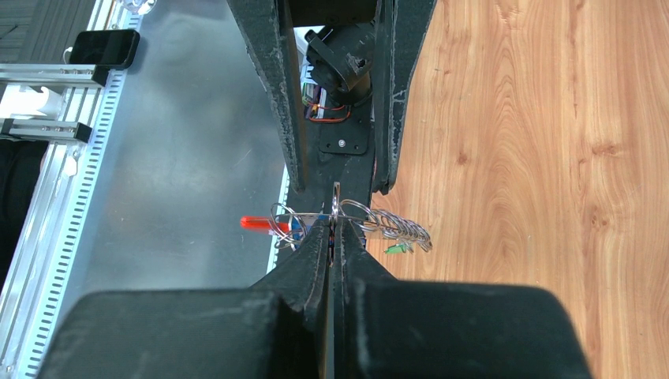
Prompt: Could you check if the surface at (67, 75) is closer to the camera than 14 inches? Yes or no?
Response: no

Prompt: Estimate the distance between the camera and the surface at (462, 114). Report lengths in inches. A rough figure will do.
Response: 18 inches

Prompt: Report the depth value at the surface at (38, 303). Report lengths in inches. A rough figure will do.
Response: 21 inches

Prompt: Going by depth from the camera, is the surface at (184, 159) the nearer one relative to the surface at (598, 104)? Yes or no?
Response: no

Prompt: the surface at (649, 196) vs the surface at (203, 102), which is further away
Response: the surface at (203, 102)

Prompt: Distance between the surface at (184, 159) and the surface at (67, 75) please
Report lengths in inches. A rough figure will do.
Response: 12 inches

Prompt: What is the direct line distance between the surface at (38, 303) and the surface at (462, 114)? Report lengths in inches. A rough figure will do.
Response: 28 inches

